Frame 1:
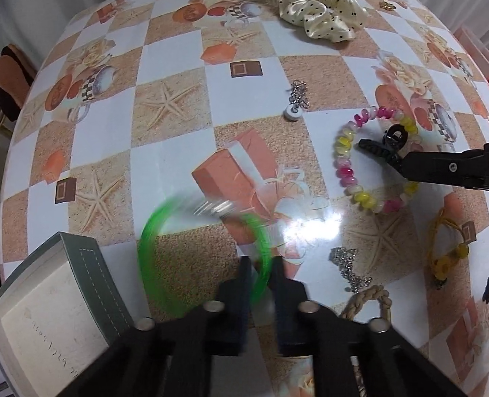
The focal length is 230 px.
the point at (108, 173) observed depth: 6 inches.
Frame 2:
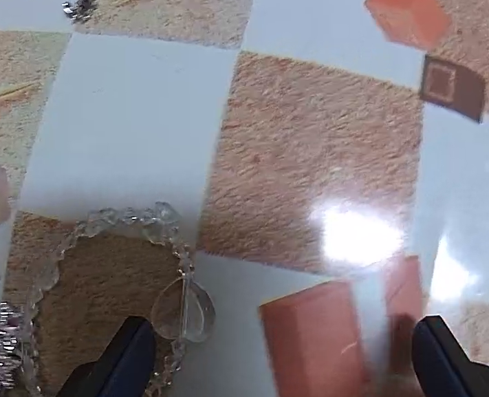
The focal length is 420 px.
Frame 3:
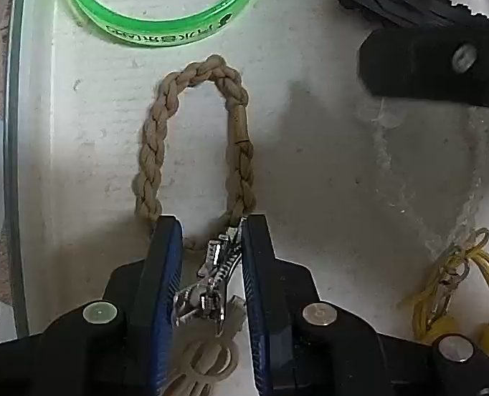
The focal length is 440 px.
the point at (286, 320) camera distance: 3 inches.
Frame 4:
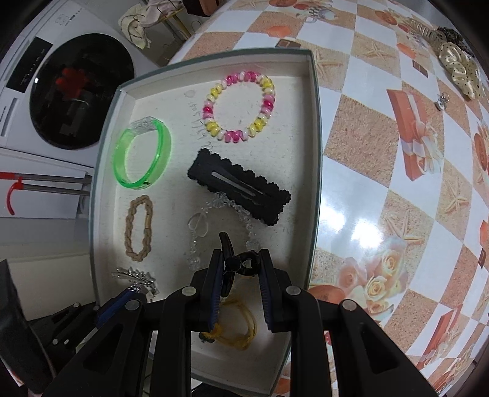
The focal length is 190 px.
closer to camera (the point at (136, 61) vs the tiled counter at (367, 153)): The tiled counter at (367, 153).
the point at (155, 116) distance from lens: 7 inches.
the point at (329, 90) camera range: 5 inches.
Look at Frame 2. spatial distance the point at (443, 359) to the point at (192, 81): 4 inches.
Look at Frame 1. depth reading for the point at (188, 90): 6 inches.
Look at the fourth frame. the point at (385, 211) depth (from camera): 5 inches.
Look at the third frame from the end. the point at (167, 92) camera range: 5 inches.
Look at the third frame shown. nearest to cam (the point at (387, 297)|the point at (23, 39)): The point at (23, 39).
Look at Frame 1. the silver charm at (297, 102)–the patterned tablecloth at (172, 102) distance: 4 inches.
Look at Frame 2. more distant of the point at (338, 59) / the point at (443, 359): The point at (338, 59).
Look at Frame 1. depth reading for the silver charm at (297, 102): 6 inches.
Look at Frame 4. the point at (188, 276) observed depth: 6 inches.
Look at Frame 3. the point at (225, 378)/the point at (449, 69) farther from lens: The point at (225, 378).
